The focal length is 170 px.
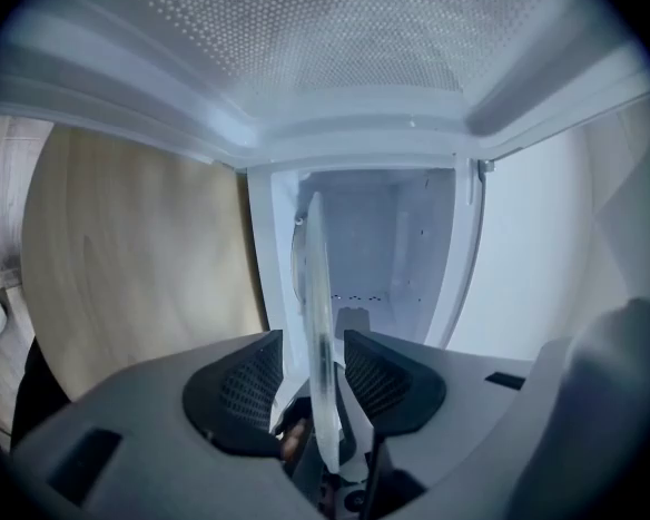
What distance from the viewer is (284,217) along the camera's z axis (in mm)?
189

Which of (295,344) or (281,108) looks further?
(295,344)

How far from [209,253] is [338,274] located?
351 mm

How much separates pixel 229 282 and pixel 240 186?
108 millimetres

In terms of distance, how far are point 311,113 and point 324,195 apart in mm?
315

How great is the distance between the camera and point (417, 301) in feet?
0.891

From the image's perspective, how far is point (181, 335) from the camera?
105 mm

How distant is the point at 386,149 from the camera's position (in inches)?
4.31

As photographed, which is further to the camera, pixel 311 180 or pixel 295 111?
pixel 311 180

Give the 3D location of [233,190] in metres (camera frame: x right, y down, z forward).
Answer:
(-0.098, -0.073, 0.156)

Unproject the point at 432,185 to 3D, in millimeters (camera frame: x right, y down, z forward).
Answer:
(128, -87, 169)

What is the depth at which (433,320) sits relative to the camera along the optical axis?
0.171 metres

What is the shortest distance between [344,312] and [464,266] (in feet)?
0.928

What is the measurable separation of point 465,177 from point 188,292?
0.261 metres

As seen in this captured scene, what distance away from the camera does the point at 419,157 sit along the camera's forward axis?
4.51 inches

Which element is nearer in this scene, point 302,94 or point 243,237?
point 302,94

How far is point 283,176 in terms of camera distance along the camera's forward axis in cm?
16.0

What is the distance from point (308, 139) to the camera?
0.096m

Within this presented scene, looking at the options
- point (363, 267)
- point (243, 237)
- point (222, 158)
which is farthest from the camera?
point (363, 267)

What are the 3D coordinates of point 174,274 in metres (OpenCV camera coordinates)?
(-0.115, 0.013, 0.101)

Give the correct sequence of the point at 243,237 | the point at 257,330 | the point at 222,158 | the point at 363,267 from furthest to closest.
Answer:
the point at 363,267 > the point at 257,330 > the point at 243,237 > the point at 222,158

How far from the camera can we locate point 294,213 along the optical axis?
23.1 cm

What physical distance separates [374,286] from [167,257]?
433 millimetres
